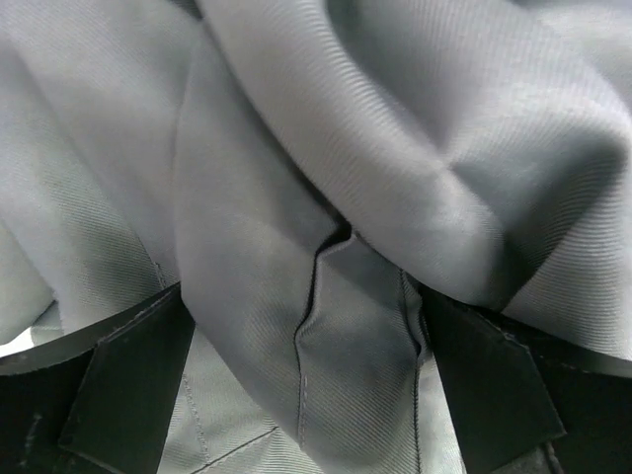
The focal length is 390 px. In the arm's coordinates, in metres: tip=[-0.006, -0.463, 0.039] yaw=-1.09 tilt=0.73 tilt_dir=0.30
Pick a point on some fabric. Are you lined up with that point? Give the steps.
Fabric: at (312, 135)
Where the gripper would land if lowered straight down: (312, 290)
Gap right in the picture ≈ -0.007 m
Gap up in the picture ≈ 0.053 m
Picture right, in the arm's axes = (cos(yaw), sin(yaw)) = (cos(-1.09), sin(-1.09)) = (0.462, -0.887)
Picture up, in the arm's axes = (-sin(yaw), cos(yaw)) = (0.887, 0.462)
Move = gap right * picture right + gap up * picture up = -0.007 * (0.462, -0.887) + 0.053 * (0.887, 0.462) = (0.044, 0.031) m
Target = tip + move = (-0.006, -0.463) + (0.044, 0.031) = (0.038, -0.432) m
Distance to move = sqrt(0.044^2 + 0.031^2) = 0.054 m
Lined up (within 0.02 m)? 0.054 >= 0.02, so no
